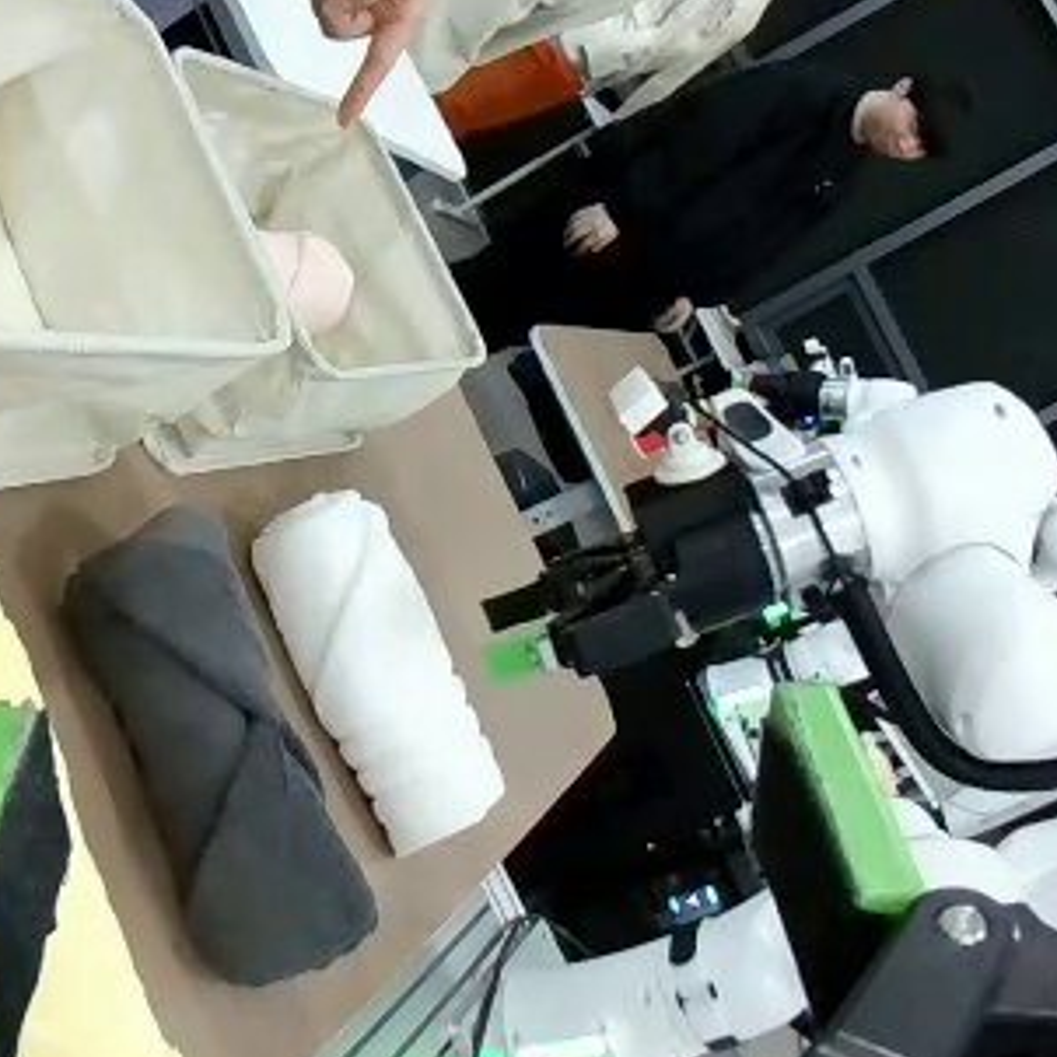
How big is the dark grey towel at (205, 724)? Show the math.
Real size ≈ 20.3 cm
Opposite edges: (132, 540), (305, 972)
Size in pixels = √((305 - 132)² + (972 - 540)²) = 465 px
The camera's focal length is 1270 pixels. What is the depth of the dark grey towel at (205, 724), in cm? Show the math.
Distance = focal length · real size / size in pixels = 1270 · 20.3 / 465 = 55.4 cm
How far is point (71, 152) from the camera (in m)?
0.651
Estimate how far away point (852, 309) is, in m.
4.332
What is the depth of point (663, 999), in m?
0.925
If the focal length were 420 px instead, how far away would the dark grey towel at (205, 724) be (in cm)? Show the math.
Distance = focal length · real size / size in pixels = 420 · 20.3 / 465 = 18.3 cm
